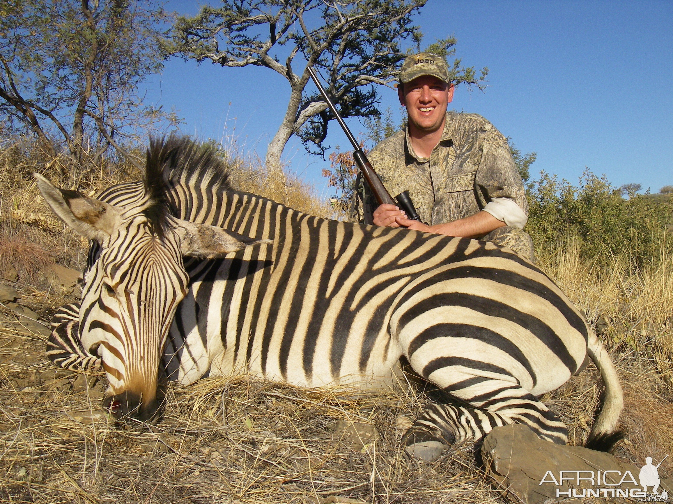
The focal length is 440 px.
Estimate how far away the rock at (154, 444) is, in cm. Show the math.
Endpoints: (139, 445), (168, 446)
True size ≈ 14.1 cm
Size in pixels = √((168 − 139)² + (446 − 445)²) = 29 px
Distance = focal length × true size / size in pixels = 440 × 14.1 / 29 = 213.9 cm
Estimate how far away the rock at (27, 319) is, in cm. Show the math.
Endpoints: (4, 305), (48, 335)
True size ≈ 41.5 cm
Size in pixels = √((48 − 4)² + (335 − 305)²) = 53 px
Distance = focal length × true size / size in pixels = 440 × 41.5 / 53 = 344.5 cm
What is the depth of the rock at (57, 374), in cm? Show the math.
Endpoints: (40, 379), (73, 372)
True size ≈ 20.7 cm
Size in pixels = √((73 − 40)² + (379 − 372)²) = 34 px
Distance = focal length × true size / size in pixels = 440 × 20.7 / 34 = 267.9 cm
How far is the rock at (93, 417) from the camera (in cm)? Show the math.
Endpoints: (68, 418), (111, 415)
True size ≈ 22.4 cm
Size in pixels = √((111 − 68)² + (418 − 415)²) = 43 px
Distance = focal length × true size / size in pixels = 440 × 22.4 / 43 = 229.2 cm
